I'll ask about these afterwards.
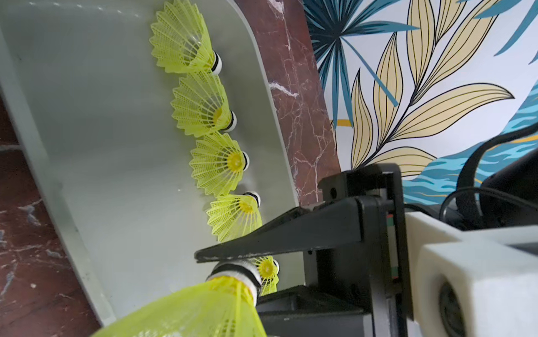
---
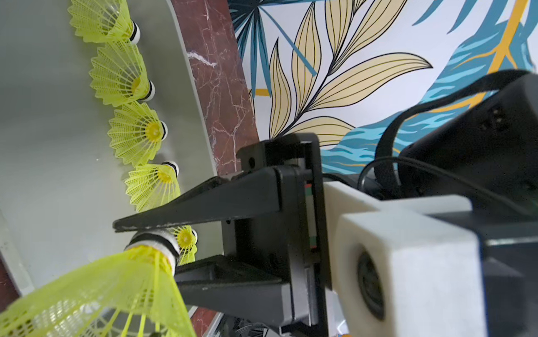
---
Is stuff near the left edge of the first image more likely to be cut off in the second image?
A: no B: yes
B

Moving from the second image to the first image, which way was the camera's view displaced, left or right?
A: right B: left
B

